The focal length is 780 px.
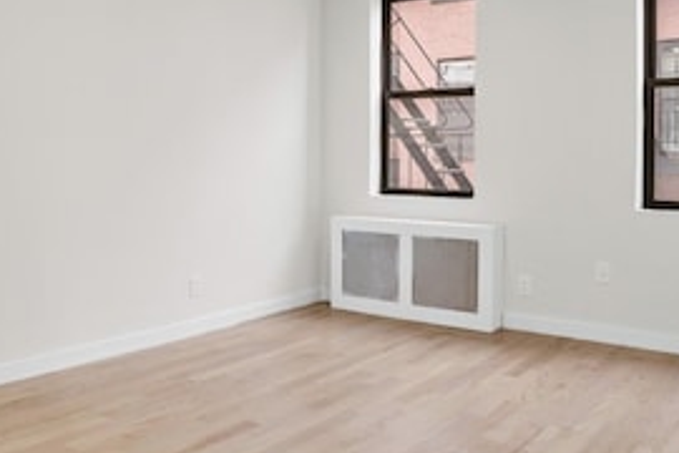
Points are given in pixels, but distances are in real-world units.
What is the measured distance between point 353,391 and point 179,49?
7.32 ft

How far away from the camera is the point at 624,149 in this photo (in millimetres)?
5016

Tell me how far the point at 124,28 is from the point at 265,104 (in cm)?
141

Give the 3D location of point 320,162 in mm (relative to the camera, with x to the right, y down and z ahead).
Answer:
(-169, -498, 6057)

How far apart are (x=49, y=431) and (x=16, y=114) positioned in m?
1.53

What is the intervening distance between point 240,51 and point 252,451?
9.56ft

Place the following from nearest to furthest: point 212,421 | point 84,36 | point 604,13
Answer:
1. point 212,421
2. point 84,36
3. point 604,13

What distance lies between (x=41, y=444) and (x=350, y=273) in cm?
311

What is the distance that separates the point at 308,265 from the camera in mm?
6001

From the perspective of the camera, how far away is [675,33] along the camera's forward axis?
4968 millimetres

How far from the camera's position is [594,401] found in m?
3.98

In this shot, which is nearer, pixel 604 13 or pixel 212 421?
pixel 212 421

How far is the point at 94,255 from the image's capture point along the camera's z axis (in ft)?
13.5

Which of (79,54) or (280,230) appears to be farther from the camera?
(280,230)

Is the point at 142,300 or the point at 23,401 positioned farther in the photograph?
the point at 142,300

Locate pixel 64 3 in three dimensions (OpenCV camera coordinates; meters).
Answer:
(-1.43, -1.16, 3.82)

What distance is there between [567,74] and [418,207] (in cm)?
132

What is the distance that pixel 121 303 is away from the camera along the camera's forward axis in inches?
171

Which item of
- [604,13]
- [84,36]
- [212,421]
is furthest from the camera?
[604,13]

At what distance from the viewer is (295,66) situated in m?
5.73

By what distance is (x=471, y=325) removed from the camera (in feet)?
17.6

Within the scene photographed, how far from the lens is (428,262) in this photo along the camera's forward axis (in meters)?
5.45

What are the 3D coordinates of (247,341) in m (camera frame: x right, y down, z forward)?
(-0.58, 0.68, 4.81)
